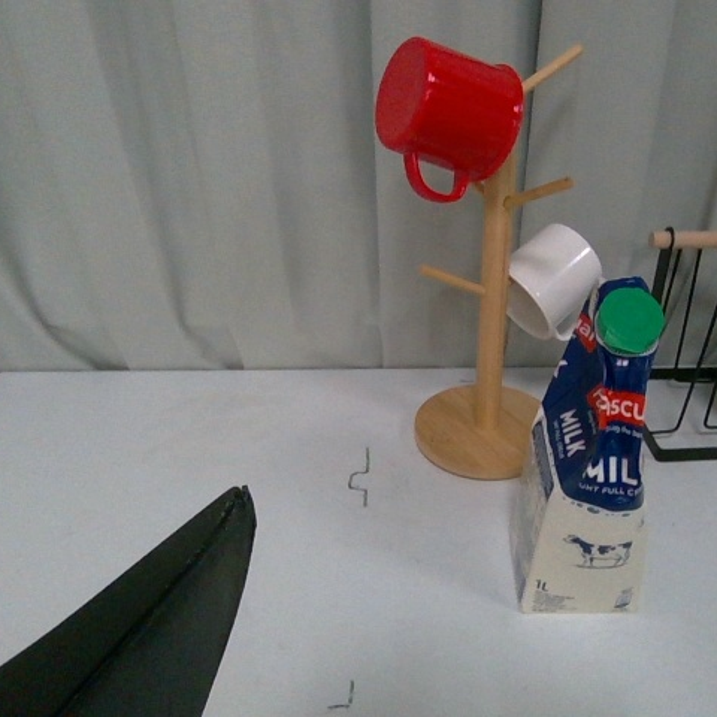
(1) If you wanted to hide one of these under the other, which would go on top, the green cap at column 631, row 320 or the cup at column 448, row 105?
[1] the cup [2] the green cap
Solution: 1
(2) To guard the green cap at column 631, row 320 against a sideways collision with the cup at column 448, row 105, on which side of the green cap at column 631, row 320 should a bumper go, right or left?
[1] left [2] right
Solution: 1
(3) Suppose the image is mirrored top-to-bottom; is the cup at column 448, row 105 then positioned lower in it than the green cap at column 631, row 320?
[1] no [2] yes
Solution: 2
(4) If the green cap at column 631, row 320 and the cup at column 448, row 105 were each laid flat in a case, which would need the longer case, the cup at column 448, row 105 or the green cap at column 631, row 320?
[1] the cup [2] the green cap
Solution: 1
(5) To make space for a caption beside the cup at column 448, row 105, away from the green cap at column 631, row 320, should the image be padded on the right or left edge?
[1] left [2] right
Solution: 1
